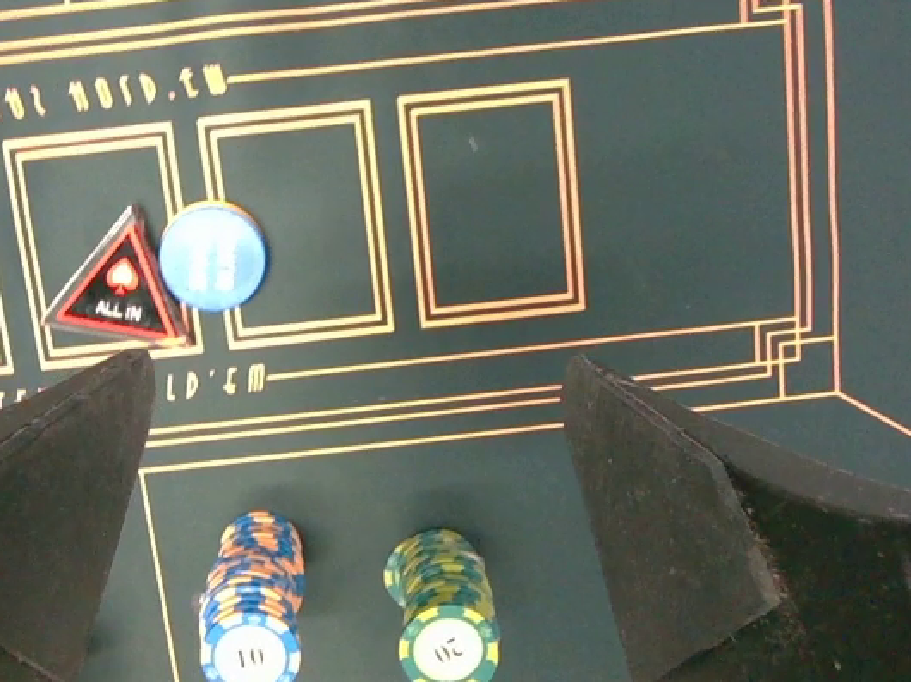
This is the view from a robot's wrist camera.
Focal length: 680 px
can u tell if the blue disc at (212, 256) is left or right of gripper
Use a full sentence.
To center on the blue disc at (212, 256), the arm must translate left.

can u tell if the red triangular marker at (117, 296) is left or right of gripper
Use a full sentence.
To center on the red triangular marker at (117, 296), the arm must translate left.

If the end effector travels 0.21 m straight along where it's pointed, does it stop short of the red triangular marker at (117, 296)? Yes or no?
no

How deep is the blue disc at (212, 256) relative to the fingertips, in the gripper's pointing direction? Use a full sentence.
Along where the gripper points, the separation between its tips and the blue disc at (212, 256) is 12.8 cm.

